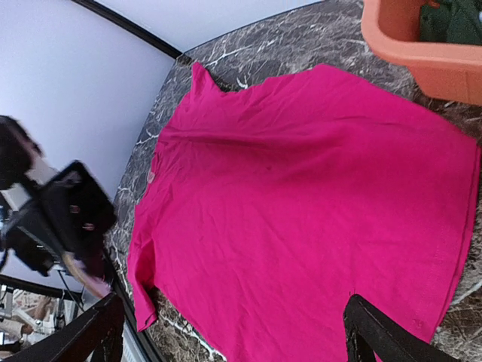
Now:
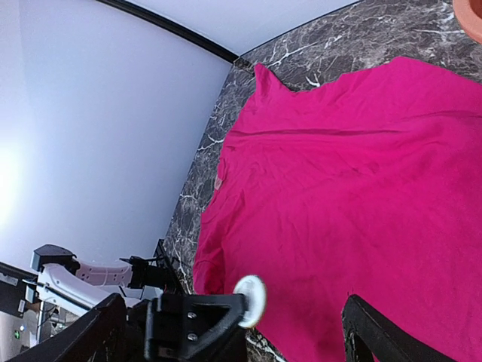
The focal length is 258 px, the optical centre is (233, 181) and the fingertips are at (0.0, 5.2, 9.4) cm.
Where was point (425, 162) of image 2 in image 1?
[331, 163]
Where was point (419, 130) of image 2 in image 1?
[328, 134]
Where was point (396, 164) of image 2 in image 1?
[305, 164]
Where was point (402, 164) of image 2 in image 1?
[310, 165]
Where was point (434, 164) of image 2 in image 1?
[339, 165]
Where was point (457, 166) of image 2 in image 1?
[360, 168]
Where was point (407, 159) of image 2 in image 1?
[315, 160]
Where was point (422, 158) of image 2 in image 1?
[328, 160]
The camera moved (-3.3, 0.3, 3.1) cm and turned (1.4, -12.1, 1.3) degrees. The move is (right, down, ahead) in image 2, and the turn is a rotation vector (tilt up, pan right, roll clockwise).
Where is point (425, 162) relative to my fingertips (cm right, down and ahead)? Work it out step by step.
In image 1: (331, 163)
Lens distortion: too large to triangulate
Estimated depth ≈ 20.5 cm
Right of the camera ≈ 18.9 cm
Down from the camera ≈ -1.8 cm
Offset = (right, down, depth) − fingertips = (18.9, -1.8, 20.5) − (0.0, 5.2, 9.4) = (18.9, -7.0, 11.1) cm
Would closing now pinch that exact spot? no
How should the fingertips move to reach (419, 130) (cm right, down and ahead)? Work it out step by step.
In image 1: (328, 134)
Lens distortion: too large to triangulate
Estimated depth ≈ 20.6 cm
Right of the camera ≈ 18.3 cm
Down from the camera ≈ -5.0 cm
Offset = (right, down, depth) − fingertips = (18.3, -5.0, 20.6) − (0.0, 5.2, 9.4) = (18.3, -10.2, 11.2) cm
Would closing now pinch that exact spot? no
